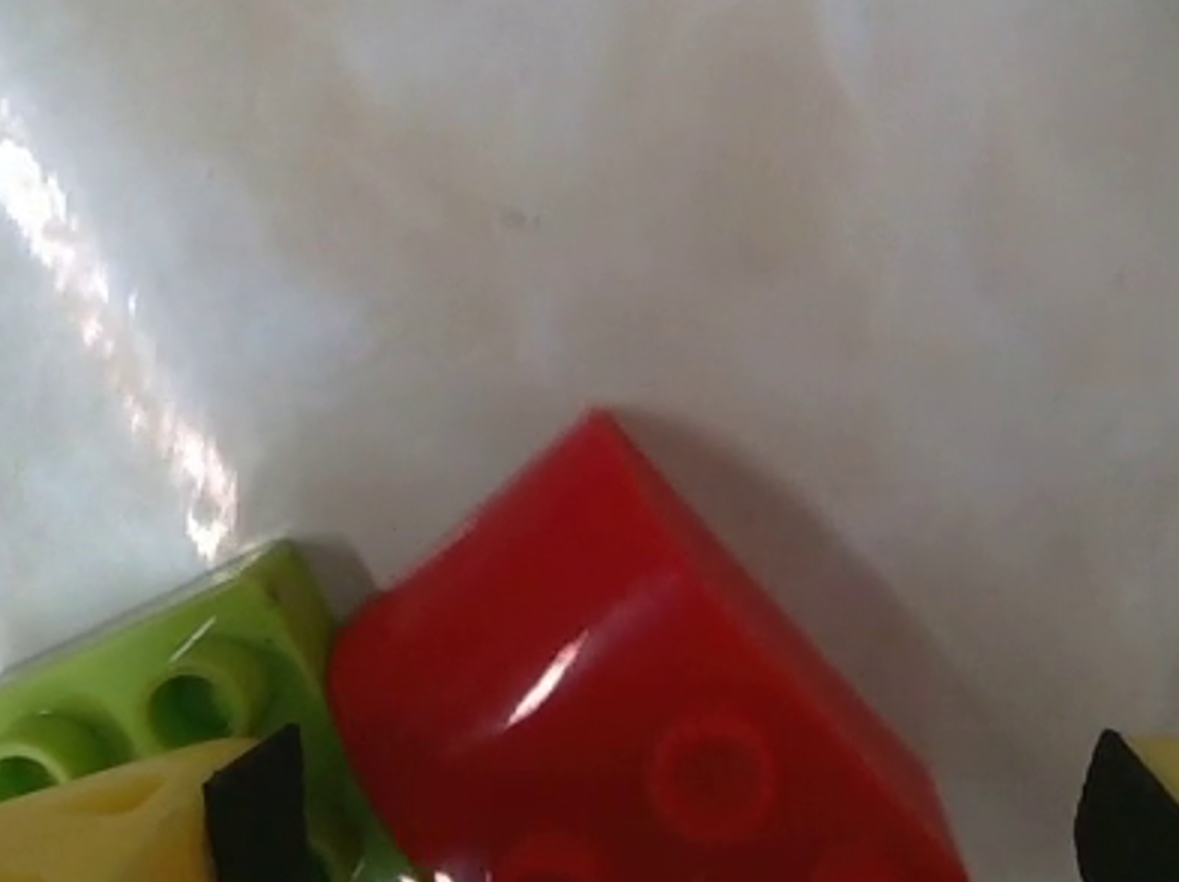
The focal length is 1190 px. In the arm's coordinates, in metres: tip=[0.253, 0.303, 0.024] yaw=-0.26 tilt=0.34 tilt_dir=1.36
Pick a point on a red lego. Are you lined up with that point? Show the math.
Red lego: pixel (655, 775)
Where the gripper would land: (692, 797)
Error right in the picture ~ -0.003 m
Error up in the picture ~ 0.004 m
Picture right, in the arm's axes = (cos(yaw), sin(yaw)) = (cos(-0.26), sin(-0.26)) = (0.966, -0.257)
Picture up, in the arm's axes = (-sin(yaw), cos(yaw)) = (0.257, 0.966)
Move = error right * picture right + error up * picture up = -0.003 * (0.966, -0.257) + 0.004 * (0.257, 0.966) = (-0.002, 0.005) m
Target = tip + move = (0.253, 0.303) + (-0.002, 0.005) = (0.251, 0.308) m
Length of the move = sqrt((-0.002)**2 + 0.005**2) = 0.005 m
Lined up (within 0.02 m)? 0.005 < 0.02, so yes
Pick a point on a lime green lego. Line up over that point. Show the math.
Lime green lego: pixel (265, 625)
Where the gripper would land: (692, 797)
Error right in the picture ~ -0.035 m
Error up in the picture ~ 0.012 m
Picture right, in the arm's axes = (cos(yaw), sin(yaw)) = (cos(-0.26), sin(-0.26)) = (0.966, -0.257)
Picture up, in the arm's axes = (-sin(yaw), cos(yaw)) = (0.257, 0.966)
Move = error right * picture right + error up * picture up = -0.035 * (0.966, -0.257) + 0.012 * (0.257, 0.966) = (-0.031, 0.021) m
Target = tip + move = (0.253, 0.303) + (-0.031, 0.021) = (0.222, 0.324) m
Length of the move = sqrt((-0.031)**2 + 0.021**2) = 0.037 m
Lined up before moving (within 0.02 m)? 0.037 >= 0.02, so no
